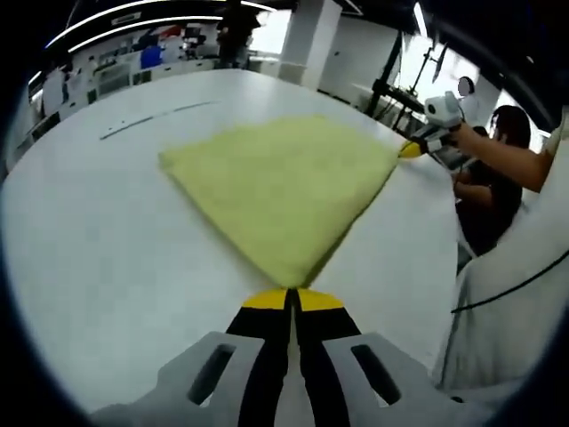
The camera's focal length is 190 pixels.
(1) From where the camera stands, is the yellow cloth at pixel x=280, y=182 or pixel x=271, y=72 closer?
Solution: the yellow cloth at pixel x=280, y=182
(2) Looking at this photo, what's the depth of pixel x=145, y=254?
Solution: 113 mm
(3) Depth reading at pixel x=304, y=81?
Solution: 3429 mm
